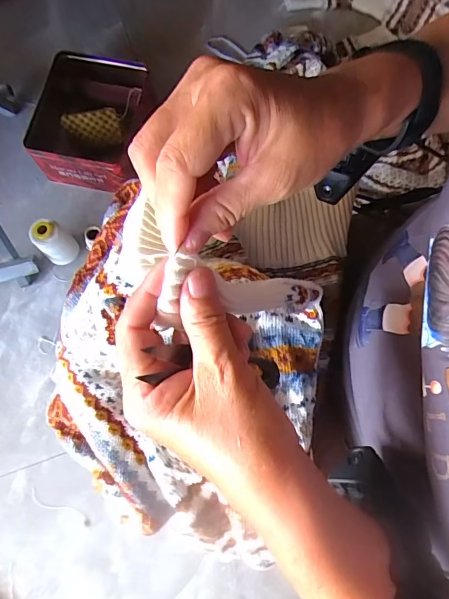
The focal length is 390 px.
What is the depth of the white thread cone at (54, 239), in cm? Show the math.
Opposite edges: (34, 222), (74, 261)
Real size ≈ 10.1 cm
Size in pixels = sqrt((74 - 34)^2 + (261 - 222)^2) = 56 px
Distance from the camera = focal length * real size / size in pixels = 390 * 10.1 / 56 = 70.3 cm
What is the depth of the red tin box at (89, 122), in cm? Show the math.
Opposite edges: (106, 58), (73, 185)
Real size ≈ 25.4 cm
Size in pixels = sqrt((106 - 73)^2 + (185 - 58)^2) = 131 px
Distance from the camera = focal length * real size / size in pixels = 390 * 25.4 / 131 = 75.6 cm
